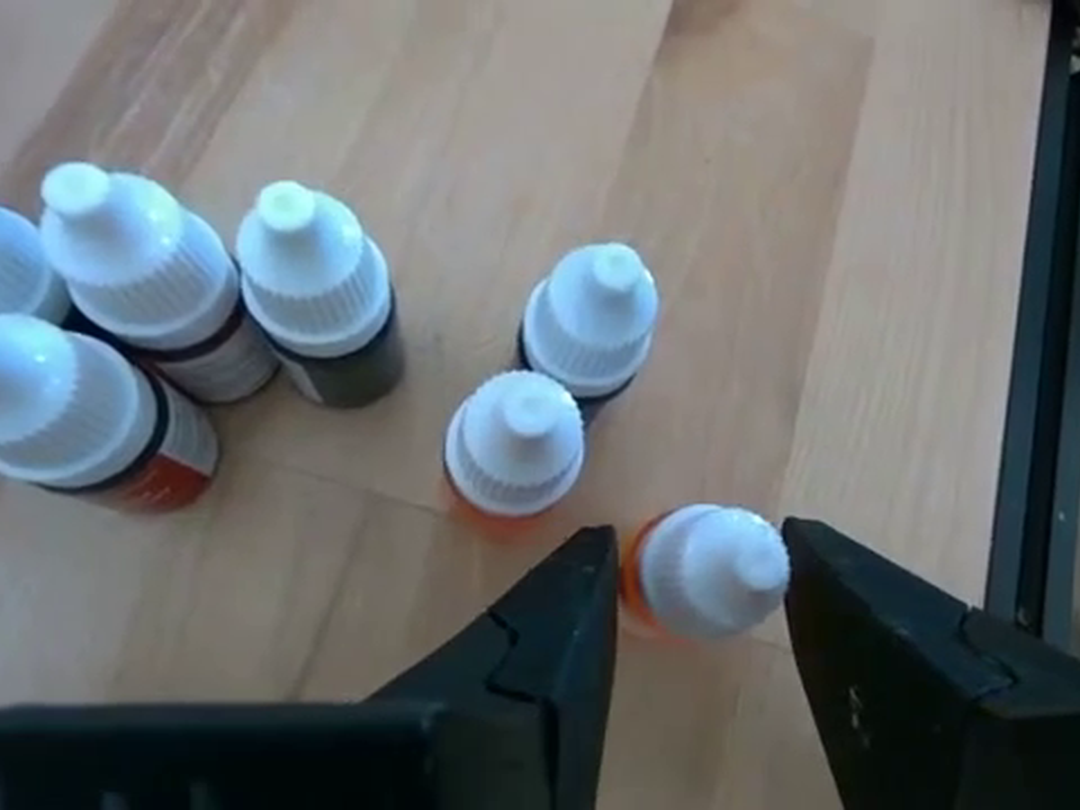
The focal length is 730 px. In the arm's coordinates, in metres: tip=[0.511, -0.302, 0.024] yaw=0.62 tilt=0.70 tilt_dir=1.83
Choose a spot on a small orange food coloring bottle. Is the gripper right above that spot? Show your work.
Small orange food coloring bottle: pixel (705, 570)
Going straight down, the gripper lands at: (694, 541)
Offset right in the picture: about -0.007 m
Offset up in the picture: about -0.006 m
Picture right, in the arm's axes = (cos(yaw), sin(yaw)) = (cos(0.62), sin(0.62)) = (0.814, 0.581)
Picture up, in the arm's axes = (-sin(yaw), cos(yaw)) = (-0.581, 0.814)
Move = offset right * picture right + offset up * picture up = -0.007 * (0.814, 0.581) + (-0.006) * (-0.581, 0.814) = (-0.002, -0.009) m
Goal = tip + move = (0.511, -0.302) + (-0.002, -0.009) = (0.509, -0.311) m
Distance to move = sqrt((-0.002)^2 + (-0.009)^2) = 0.009 m
Lined up (within 0.02 m)? 0.009 < 0.02, so yes
